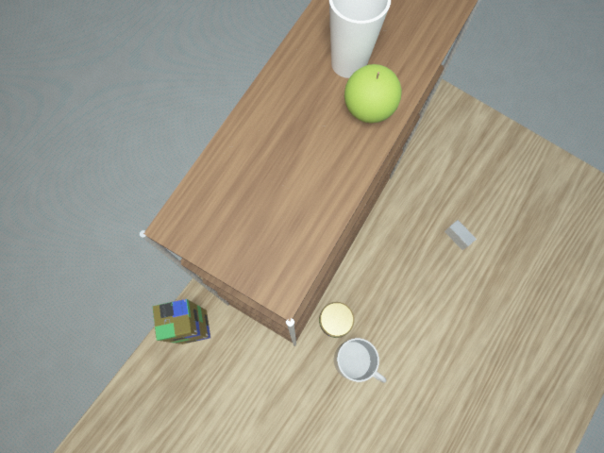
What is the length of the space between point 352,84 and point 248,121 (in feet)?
0.44

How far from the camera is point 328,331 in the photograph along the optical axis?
106.1cm

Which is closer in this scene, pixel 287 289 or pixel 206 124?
pixel 287 289

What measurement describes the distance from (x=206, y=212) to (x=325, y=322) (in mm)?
630

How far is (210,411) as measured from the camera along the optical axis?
104.0 centimetres

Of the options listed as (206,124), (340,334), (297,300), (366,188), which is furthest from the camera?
(206,124)

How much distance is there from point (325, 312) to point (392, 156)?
496mm

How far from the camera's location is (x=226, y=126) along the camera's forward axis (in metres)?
0.55

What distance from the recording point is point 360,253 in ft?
3.79

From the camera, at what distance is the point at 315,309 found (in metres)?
1.11

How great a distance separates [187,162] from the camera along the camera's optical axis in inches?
81.51

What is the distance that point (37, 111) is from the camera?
2.14m

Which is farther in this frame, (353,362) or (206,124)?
(206,124)

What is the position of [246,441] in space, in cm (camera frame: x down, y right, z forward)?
(49.6, -12.8, 102.2)

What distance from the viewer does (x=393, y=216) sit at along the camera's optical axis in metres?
1.19

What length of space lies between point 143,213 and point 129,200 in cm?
9.5

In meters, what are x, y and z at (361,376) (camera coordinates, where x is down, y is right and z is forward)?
(0.359, 0.144, 1.062)
